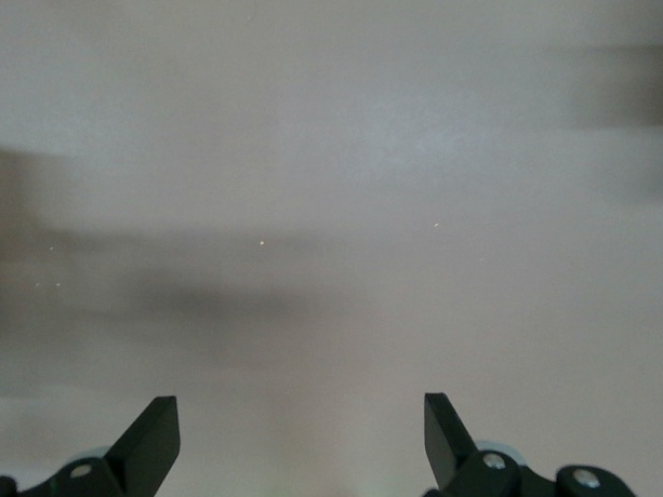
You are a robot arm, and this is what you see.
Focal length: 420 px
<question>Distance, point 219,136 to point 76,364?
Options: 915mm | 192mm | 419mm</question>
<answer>419mm</answer>
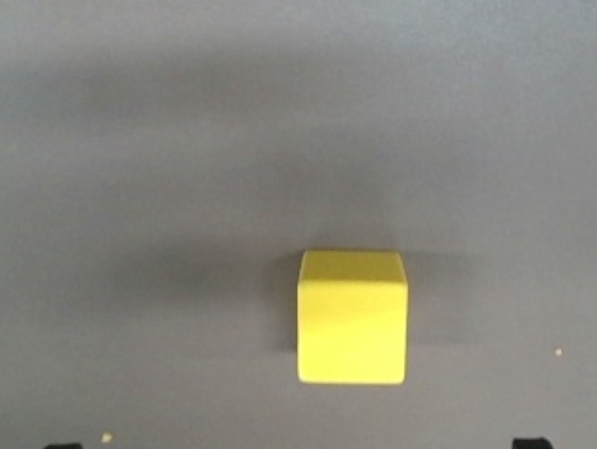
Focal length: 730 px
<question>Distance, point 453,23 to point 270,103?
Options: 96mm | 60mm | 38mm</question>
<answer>96mm</answer>
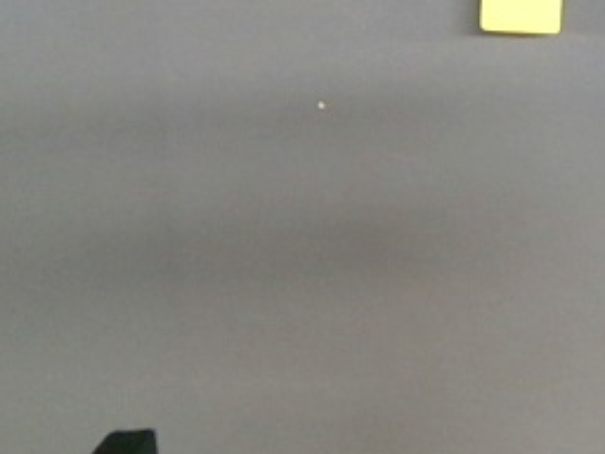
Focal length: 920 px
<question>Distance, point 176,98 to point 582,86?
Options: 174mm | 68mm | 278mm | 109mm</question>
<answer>278mm</answer>
